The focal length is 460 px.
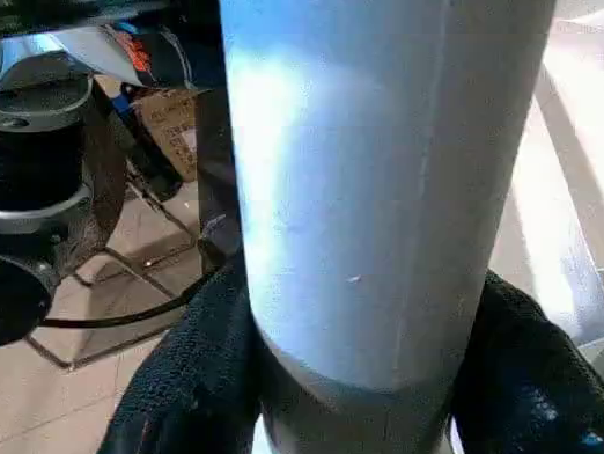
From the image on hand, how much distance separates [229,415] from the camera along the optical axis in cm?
6.7

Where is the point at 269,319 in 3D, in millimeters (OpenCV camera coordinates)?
(-5, 15, 73)

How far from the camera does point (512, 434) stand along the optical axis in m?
0.067

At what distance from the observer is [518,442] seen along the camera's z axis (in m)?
0.065

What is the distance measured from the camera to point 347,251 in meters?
0.061

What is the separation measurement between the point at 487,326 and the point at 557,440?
0.022 metres

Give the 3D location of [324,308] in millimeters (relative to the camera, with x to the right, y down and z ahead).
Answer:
(3, 12, 66)

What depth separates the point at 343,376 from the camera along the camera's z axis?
71 millimetres

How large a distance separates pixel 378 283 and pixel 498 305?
32 millimetres

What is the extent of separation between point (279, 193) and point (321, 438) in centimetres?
4.6

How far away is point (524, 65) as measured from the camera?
0.054 m

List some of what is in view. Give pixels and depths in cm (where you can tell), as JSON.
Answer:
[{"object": "ribbed tabletop", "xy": [596, 191]}, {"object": "leg", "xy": [377, 168], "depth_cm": 5.5}]

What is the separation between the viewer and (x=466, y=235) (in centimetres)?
6.2

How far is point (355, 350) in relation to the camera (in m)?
0.068
